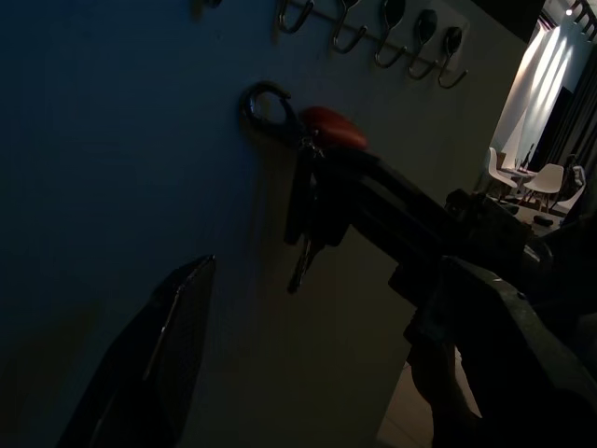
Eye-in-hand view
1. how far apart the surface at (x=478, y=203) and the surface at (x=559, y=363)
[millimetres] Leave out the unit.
112
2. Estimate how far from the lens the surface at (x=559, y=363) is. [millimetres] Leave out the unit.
65
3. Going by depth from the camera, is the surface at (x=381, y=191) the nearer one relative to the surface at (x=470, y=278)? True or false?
False
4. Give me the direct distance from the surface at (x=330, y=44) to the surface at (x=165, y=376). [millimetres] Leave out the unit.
181
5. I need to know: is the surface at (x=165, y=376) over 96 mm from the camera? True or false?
False
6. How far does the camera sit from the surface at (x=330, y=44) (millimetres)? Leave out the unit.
196
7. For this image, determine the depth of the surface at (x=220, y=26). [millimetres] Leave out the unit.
154
